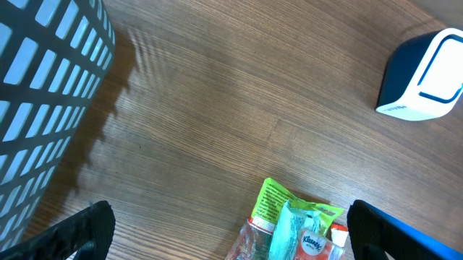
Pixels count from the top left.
Moving the center of a region of interest from the white barcode scanner over to the green packet at pixel column 273, row 196, is the horizontal move to the right or left?
Answer:
Left
A graduated filter darkens the photo progressively toward its top edge. Which of the white barcode scanner or the green packet at pixel column 273, row 196 gets darkened more?
Answer:
The white barcode scanner
If this photo were rotated 360 degrees, which side would the white barcode scanner be on, left or right?
Answer:
Right
If a gradient fades the image to black at its top edge, which of the white barcode scanner or the green packet at pixel column 273, row 196 would be dimmed more?
Answer:
The white barcode scanner
In a left-right flipped copy of this image, is the green packet at pixel column 273, row 196 to the left or right of the gripper?
Answer:
Left
